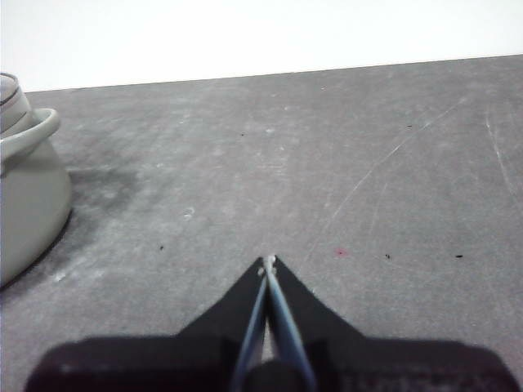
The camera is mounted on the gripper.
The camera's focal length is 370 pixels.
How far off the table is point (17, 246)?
approximately 4.0 cm
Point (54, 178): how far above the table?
approximately 6.3 cm
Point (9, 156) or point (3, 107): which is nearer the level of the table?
point (9, 156)
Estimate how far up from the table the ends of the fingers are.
approximately 11.9 cm
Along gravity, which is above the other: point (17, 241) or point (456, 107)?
point (17, 241)
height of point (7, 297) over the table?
approximately 0.0 cm
